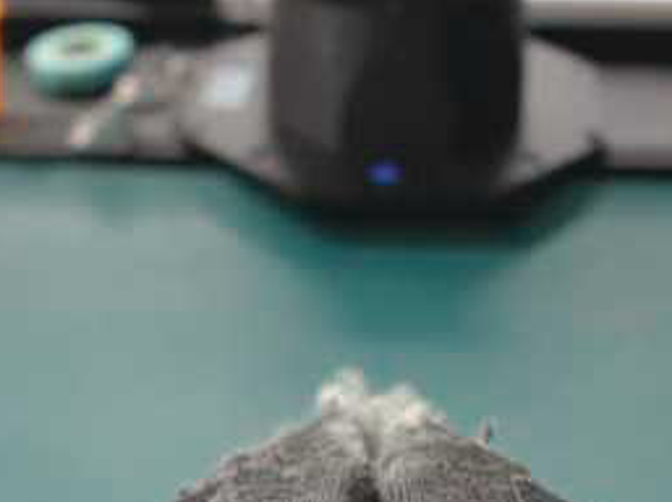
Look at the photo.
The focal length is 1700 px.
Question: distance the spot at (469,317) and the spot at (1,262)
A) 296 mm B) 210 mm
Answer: B

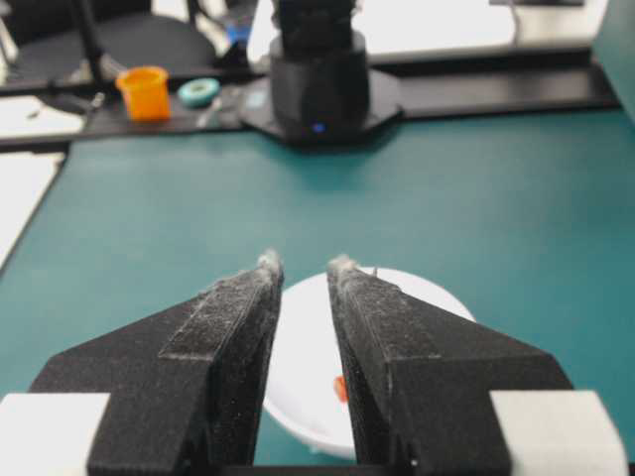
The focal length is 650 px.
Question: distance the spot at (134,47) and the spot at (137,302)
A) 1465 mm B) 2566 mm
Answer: A

